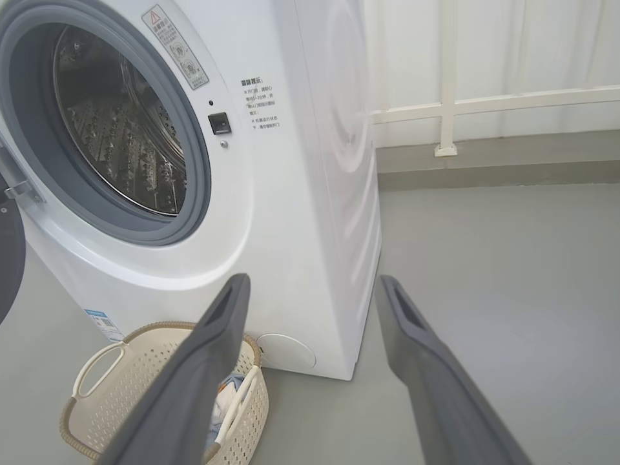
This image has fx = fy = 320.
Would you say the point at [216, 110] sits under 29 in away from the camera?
yes

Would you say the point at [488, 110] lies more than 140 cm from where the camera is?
no

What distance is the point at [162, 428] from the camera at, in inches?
approximately 2.2 in

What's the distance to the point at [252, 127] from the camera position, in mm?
approximately 327 mm

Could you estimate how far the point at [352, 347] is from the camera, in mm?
approximately 538 mm

